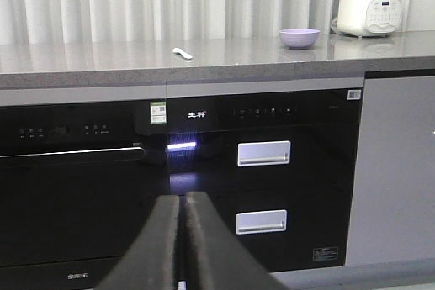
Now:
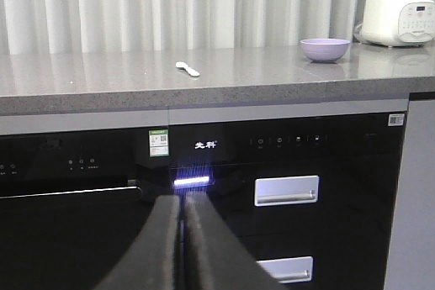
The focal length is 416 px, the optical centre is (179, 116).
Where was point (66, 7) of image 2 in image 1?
[78, 2]
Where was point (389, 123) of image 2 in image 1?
[349, 98]
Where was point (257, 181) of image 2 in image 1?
[239, 145]
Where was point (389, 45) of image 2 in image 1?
[359, 36]
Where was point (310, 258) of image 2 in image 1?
[285, 211]
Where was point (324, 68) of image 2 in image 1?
[297, 53]
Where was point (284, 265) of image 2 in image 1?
[263, 217]
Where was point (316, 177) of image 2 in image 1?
[288, 142]
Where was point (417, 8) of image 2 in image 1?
[382, 3]
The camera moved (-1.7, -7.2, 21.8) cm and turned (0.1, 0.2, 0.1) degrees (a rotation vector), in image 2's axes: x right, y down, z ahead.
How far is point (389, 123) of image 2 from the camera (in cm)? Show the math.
Same point in image 1: (349, 98)
Lens distortion: small
With the camera's turn undone = (349, 98) rotated by (-0.1, -0.2, -0.1) degrees = (347, 98)
Parallax in x = 347 - 389 = -42 px
Pixels from centre = 347 - 179 = 168 px
Depth = (focal length * move right - pixels from centre * move ahead) / parallax = (416 * (-1.7) - 168 * 21.8) / (-42) = (-707.2 - 3662.4) / (-42) = -4369.6 / (-42) = 104.0 cm
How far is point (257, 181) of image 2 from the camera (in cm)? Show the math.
Same point in image 1: (239, 145)
Lens distortion: small
With the camera's turn undone = (239, 145) rotated by (-0.1, -0.2, -0.1) degrees = (238, 146)
Parallax in y = 146 - 181 = -35 px
Pixels from centre = 146 - 116 = 30 px
Depth = (focal length * move down - pixels from centre * move ahead) / parallax = (416 * (-7.2) - 30 * 21.8) / (-35) = (-2995.2 - 654) / (-35) = -3649.2 / (-35) = 104.3 cm
